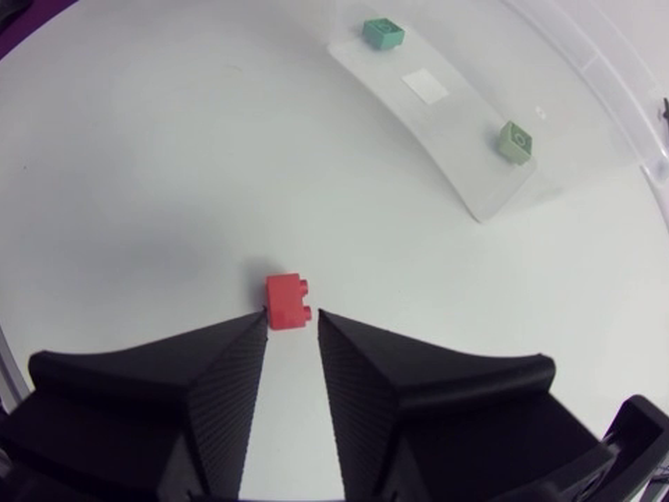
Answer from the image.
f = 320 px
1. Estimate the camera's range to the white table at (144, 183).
About 20.6 cm.
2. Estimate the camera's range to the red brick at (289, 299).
About 17.6 cm.
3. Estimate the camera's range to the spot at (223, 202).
About 21.5 cm.
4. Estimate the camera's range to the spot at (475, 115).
About 28.9 cm.
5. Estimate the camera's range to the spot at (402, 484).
About 3.9 cm.
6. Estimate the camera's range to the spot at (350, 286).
About 22.0 cm.
